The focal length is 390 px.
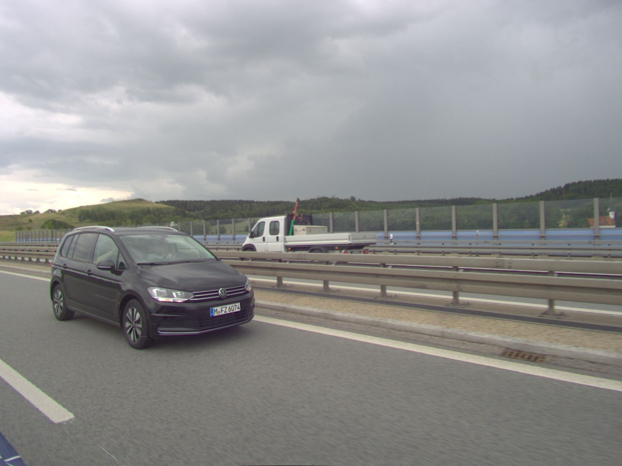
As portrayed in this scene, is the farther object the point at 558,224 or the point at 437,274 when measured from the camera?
the point at 558,224

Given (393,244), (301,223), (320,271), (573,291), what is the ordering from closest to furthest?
(573,291) < (320,271) < (393,244) < (301,223)

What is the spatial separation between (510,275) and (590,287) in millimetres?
1223

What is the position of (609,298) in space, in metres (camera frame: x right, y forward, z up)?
(3.76, 5.10, -0.80)

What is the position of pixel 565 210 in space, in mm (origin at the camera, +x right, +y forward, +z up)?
(11656, 18396, 997)

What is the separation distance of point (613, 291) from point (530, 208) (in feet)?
50.9

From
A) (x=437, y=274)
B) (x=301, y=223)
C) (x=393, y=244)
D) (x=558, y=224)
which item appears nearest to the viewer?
(x=437, y=274)

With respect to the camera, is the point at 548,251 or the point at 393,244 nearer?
the point at 393,244

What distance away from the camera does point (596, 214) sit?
17473 millimetres

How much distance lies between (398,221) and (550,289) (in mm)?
8304

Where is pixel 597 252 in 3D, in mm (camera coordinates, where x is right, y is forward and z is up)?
(11570, 16335, -786)

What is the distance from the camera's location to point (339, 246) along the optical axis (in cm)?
1517

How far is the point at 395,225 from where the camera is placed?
1380cm

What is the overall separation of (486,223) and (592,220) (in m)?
4.26

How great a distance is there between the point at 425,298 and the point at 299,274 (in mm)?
2545

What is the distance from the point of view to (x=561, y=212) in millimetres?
18305

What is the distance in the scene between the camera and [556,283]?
545 centimetres

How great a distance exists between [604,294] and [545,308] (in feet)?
4.14

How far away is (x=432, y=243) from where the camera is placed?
47.7ft

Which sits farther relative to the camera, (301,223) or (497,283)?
(301,223)

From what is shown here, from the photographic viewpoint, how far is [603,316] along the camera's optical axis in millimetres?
5783

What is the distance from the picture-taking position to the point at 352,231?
15.2 meters

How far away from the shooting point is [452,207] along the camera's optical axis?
21.1m
